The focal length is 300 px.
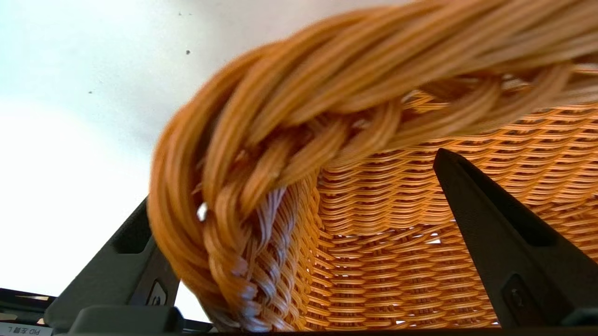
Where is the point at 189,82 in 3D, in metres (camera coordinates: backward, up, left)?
(-0.125, 0.037, 0.047)

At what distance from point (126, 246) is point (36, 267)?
0.174m

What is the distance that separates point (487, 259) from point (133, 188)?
162mm

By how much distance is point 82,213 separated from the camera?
0.165 meters

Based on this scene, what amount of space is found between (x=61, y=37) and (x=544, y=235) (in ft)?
0.541

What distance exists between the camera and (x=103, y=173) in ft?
0.489

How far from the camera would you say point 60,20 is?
102 mm

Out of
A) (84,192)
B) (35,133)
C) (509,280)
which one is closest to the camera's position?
(509,280)

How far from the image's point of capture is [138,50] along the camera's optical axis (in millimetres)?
113

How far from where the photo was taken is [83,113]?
0.414 ft

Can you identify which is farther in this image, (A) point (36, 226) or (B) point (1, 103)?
(A) point (36, 226)

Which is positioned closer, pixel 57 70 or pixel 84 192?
pixel 57 70

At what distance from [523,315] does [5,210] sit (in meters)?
0.225

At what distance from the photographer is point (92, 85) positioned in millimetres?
119

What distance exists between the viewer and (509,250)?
0.079 m

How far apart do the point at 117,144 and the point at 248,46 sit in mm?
77

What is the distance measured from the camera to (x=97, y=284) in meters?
0.065

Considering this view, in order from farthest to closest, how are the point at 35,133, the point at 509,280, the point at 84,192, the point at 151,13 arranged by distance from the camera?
1. the point at 84,192
2. the point at 35,133
3. the point at 151,13
4. the point at 509,280

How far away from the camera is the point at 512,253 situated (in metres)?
0.078

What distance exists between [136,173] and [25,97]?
5.2 centimetres

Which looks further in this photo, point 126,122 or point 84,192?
point 84,192

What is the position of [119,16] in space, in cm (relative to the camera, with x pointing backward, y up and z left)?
(-10.4, 5.5, 6.4)

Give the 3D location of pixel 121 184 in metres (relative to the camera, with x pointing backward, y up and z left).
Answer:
(-0.156, -0.006, 0.095)
